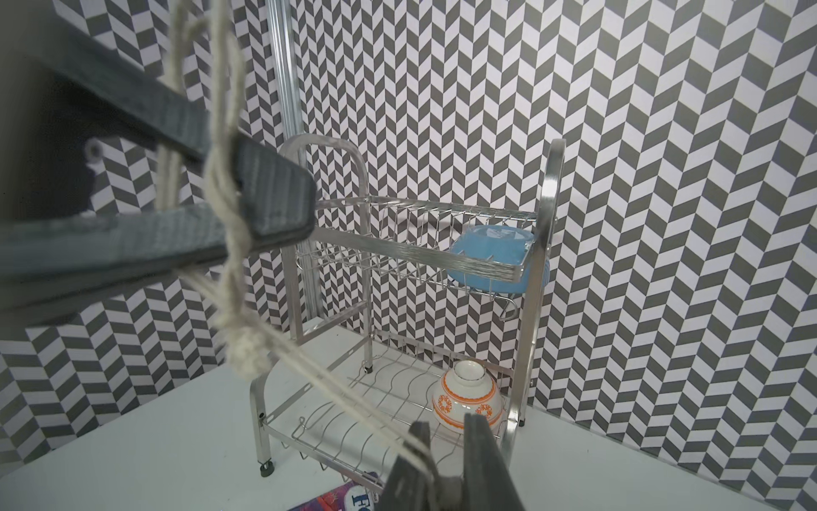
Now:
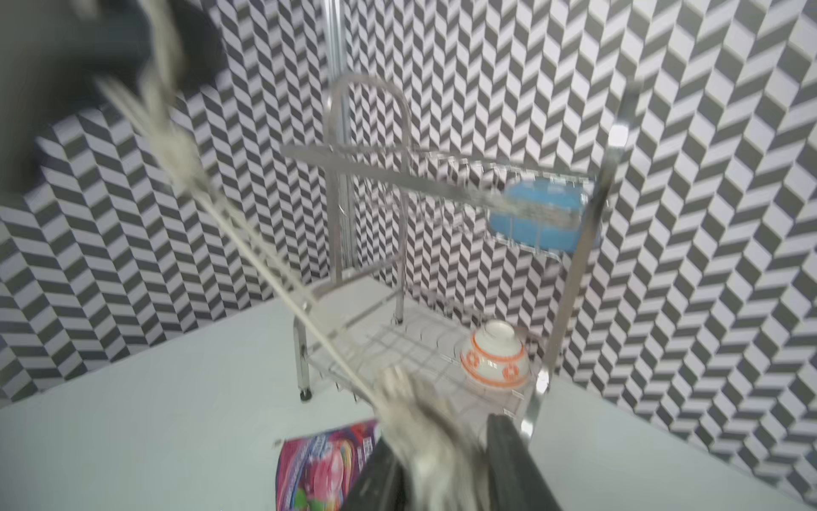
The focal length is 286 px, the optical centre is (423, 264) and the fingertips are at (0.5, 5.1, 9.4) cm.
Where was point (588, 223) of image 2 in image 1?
[535, 265]
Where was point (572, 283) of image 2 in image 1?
[529, 319]
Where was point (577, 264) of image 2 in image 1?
[530, 301]
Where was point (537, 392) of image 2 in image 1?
[508, 429]
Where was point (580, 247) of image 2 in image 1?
[531, 287]
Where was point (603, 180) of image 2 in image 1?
[542, 225]
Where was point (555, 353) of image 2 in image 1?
[522, 387]
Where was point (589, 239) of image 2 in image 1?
[538, 278]
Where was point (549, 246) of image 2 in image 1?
[501, 291]
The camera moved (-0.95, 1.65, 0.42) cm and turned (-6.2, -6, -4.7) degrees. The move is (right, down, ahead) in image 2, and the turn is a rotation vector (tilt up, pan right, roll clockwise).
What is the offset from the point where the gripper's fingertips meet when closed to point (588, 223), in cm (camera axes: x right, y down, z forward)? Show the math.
In image 1: (535, 265)
Lens distortion: small, but non-square pixels can throw off triangulation
Estimated depth ~ 23.0 cm
Right of the camera ~ 13.2 cm
Down from the camera ~ -3.1 cm
From the fingertips = (right, down, depth) - fingertips = (13.2, -3.1, 23.0) - (0.5, 5.1, 9.4) = (12.7, -8.2, 13.6) cm
Between the fingers? no
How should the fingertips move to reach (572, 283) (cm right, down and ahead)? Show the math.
In image 1: (529, 319)
Lens distortion: small, but non-square pixels can throw off triangulation
Estimated depth ~ 25.9 cm
Right of the camera = (x - centre x) * depth / focal length = (572 - 423) * 25.9 / 286 = 13.5 cm
Down from the camera = (y - centre y) * depth / focal length = (283 - 264) * 25.9 / 286 = 1.7 cm
From the fingertips = (right, down, depth) - fingertips = (13.5, 1.7, 25.9) - (0.5, 5.1, 9.4) = (13.0, -3.4, 16.5) cm
Between the fingers? no
